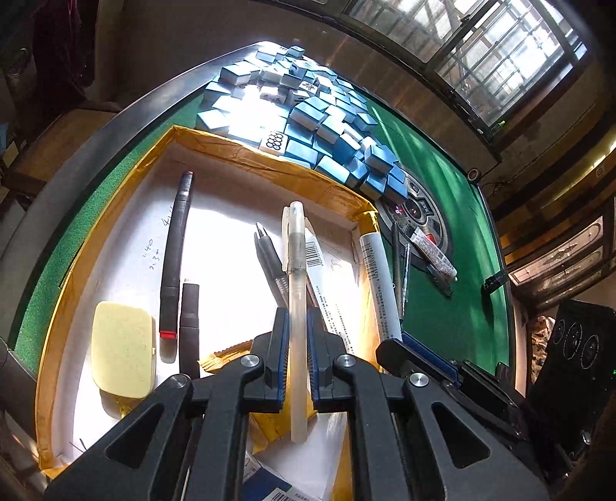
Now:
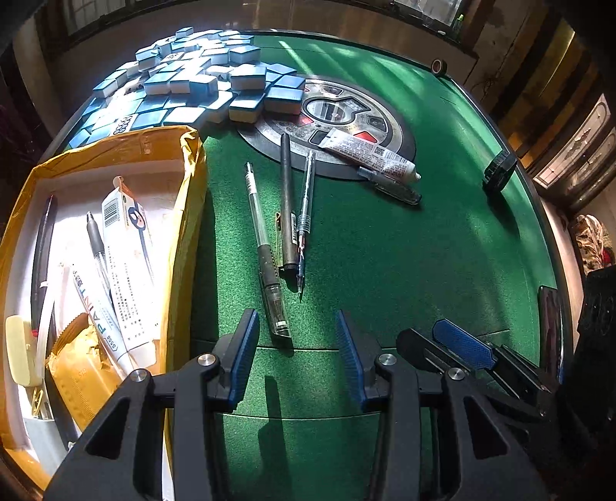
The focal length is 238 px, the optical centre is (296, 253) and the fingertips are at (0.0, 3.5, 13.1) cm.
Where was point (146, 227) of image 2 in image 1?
[324, 268]
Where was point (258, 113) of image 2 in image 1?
[381, 195]
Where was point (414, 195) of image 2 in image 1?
[450, 290]
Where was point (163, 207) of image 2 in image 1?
[331, 254]
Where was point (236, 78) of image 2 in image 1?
[375, 157]
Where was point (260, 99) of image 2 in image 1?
[385, 184]
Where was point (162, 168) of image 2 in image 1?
[326, 215]
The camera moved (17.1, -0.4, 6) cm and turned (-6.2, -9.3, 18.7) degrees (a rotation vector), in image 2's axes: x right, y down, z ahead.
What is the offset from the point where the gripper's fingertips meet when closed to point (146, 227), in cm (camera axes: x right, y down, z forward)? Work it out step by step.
In image 1: (324, 268)
Lens distortion: too large to triangulate
Estimated depth ~ 15.1 cm
Right of the camera ~ -11.2 cm
Down from the camera ~ -2.0 cm
Offset = (right, down, depth) - fingertips = (-11.2, -2.0, 15.1) - (0.0, 3.5, 13.1) = (-11.2, -5.5, 2.0) cm
Between the fingers? no
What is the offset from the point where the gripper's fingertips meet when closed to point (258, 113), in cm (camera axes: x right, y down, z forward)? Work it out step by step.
In image 1: (381, 195)
Lens distortion: too large to triangulate
Estimated depth ~ 22.4 cm
Right of the camera ~ -4.1 cm
Down from the camera ~ -15.3 cm
Offset = (right, down, depth) - fingertips = (-4.1, -15.3, 22.4) - (0.0, 3.5, 13.1) = (-4.1, -18.8, 9.3) cm
Between the fingers? no
